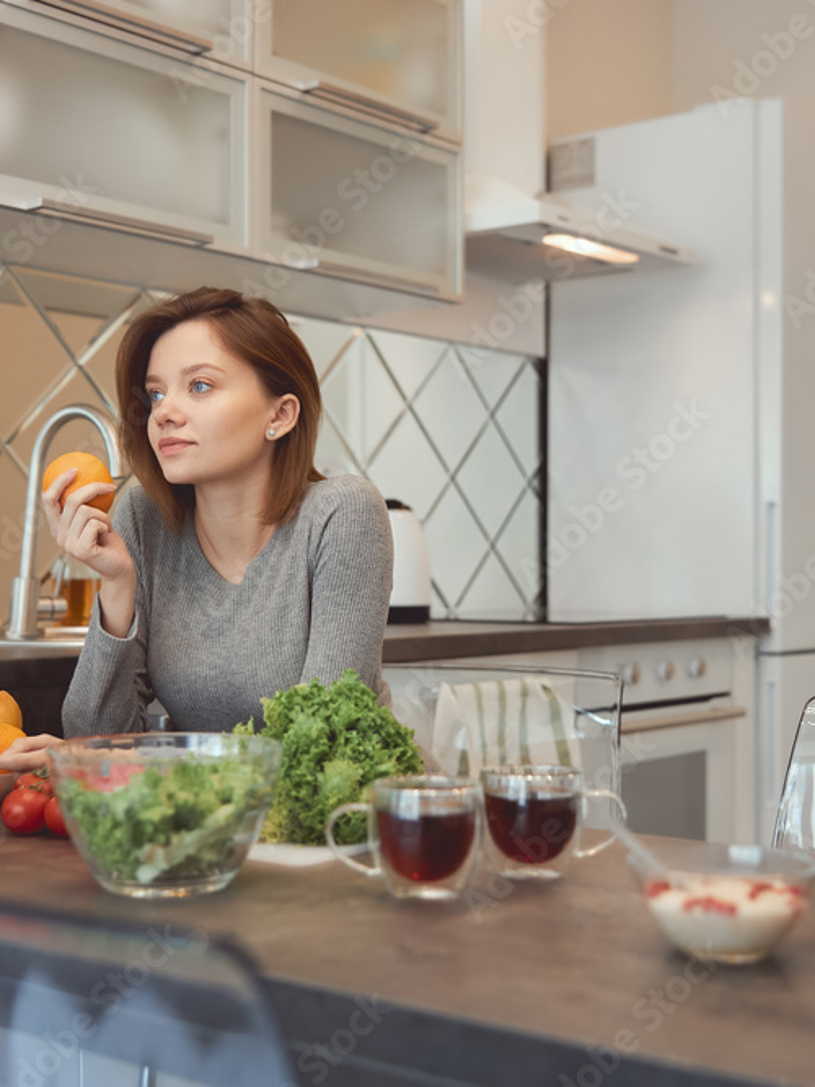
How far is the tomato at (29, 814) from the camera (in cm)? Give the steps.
Edges: (1, 804), (48, 804)
True span ≈ 4.1 cm
Span in the image = 48 - 1 = 47 px
Focal length ≈ 1370 px
Depth = focal length × true span / span in the image = 1370 × 4.1 / 47 = 119.5 cm
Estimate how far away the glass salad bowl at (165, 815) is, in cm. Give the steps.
Edges: (50, 770), (278, 770)
True span ≈ 16.1 cm
Span in the image = 278 - 50 = 228 px
Depth = focal length × true span / span in the image = 1370 × 16.1 / 228 = 96.7 cm
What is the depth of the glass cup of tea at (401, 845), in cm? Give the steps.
Edges: (324, 834), (481, 834)
True span ≈ 11.0 cm
Span in the image = 481 - 324 = 157 px
Depth = focal length × true span / span in the image = 1370 × 11.0 / 157 = 96.0 cm
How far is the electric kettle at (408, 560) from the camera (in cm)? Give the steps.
Edges: (404, 503), (406, 624)
True span ≈ 24.8 cm
Span in the image = √((406 - 404)² + (624 - 503)²) = 121 px
Depth = focal length × true span / span in the image = 1370 × 24.8 / 121 = 280.8 cm
